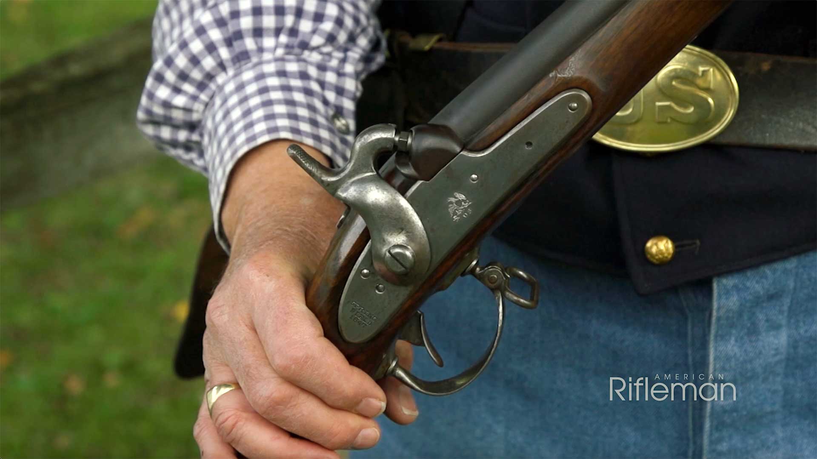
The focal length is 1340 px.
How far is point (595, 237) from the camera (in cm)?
66.7
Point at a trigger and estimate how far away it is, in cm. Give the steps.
Pixel: (420, 336)
Opposite edges: (408, 319), (441, 366)
Apparent size = sqrt((441 - 408)**2 + (366 - 319)**2) = 57 px
Actual size ~ 2.7 cm
Distance from the camera = focal length * actual size / apparent size = 1340 * 2.7 / 57 = 63.5 cm
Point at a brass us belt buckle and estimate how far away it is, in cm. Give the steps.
Pixel: (676, 106)
Opposite edges: (609, 145), (732, 73)
Apparent size = sqrt((732 - 609)**2 + (145 - 73)**2) = 143 px
Actual size ~ 6.7 cm
Distance from the camera = focal length * actual size / apparent size = 1340 * 6.7 / 143 = 62.8 cm
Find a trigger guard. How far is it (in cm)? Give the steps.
Pixel: (458, 378)
Opposite edges: (414, 389), (504, 320)
Apparent size = sqrt((504 - 414)**2 + (389 - 320)**2) = 113 px
Actual size ~ 5.4 cm
Distance from the camera = focal length * actual size / apparent size = 1340 * 5.4 / 113 = 64.0 cm
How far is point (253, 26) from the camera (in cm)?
68.1
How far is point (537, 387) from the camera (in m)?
0.72
